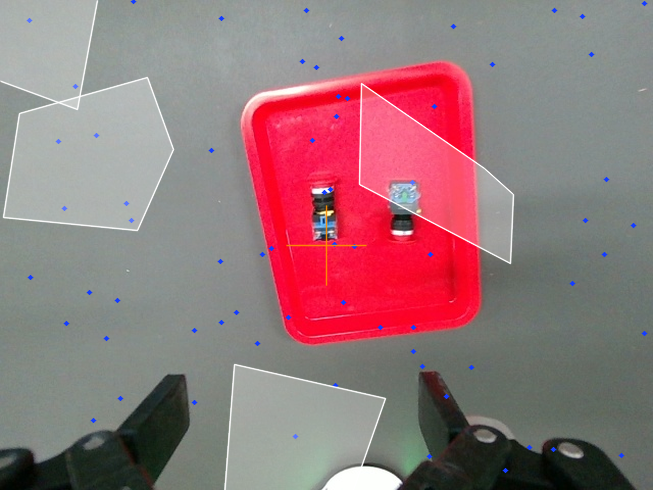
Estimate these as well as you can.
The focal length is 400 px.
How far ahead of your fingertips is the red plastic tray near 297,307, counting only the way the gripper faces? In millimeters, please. 384 millimetres
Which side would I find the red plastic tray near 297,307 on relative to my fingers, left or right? Left
